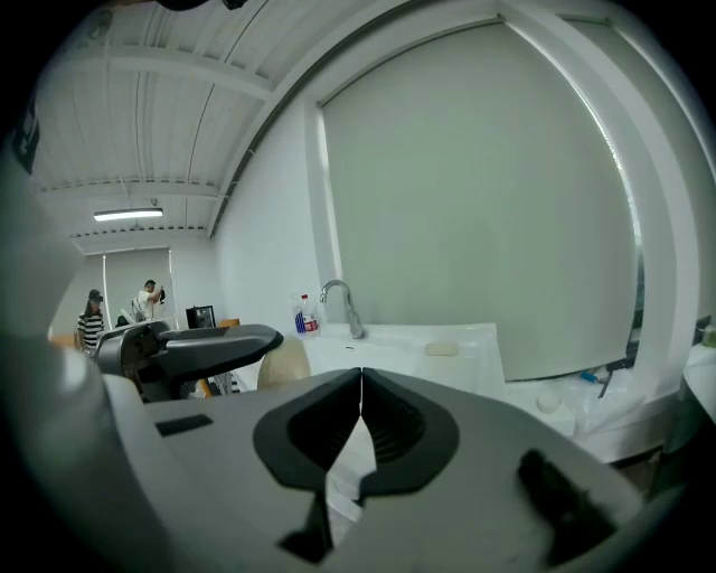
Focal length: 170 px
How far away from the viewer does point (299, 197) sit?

98.5 centimetres

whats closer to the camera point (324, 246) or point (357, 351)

Point (357, 351)

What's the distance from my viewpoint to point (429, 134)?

63.2 centimetres

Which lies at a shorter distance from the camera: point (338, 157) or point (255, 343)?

Point (255, 343)

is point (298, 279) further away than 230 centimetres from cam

No

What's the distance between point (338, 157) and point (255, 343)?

125.7 centimetres

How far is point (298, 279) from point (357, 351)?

65.8 centimetres

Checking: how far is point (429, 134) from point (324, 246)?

82.6 centimetres

